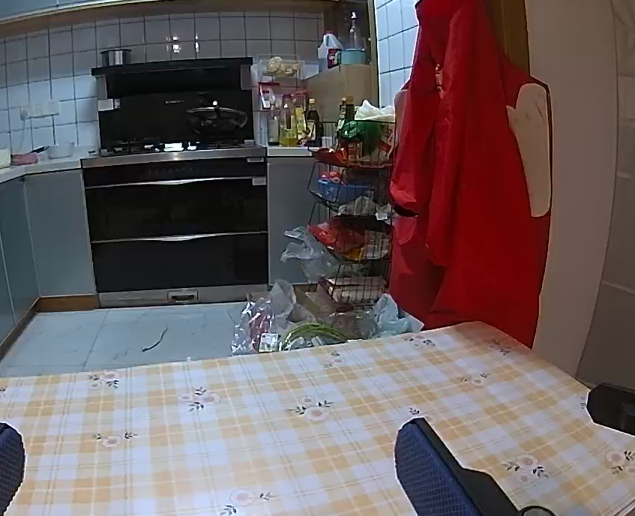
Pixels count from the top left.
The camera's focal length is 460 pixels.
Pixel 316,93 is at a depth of 2.382 m.
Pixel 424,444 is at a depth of 0.103 m.
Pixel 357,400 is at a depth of 0.739 m.
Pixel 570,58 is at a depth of 0.924 m.
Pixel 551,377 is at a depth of 0.814 m.
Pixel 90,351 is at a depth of 1.793 m.
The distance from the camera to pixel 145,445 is 0.584 m.
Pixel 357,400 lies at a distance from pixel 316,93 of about 1.985 m.
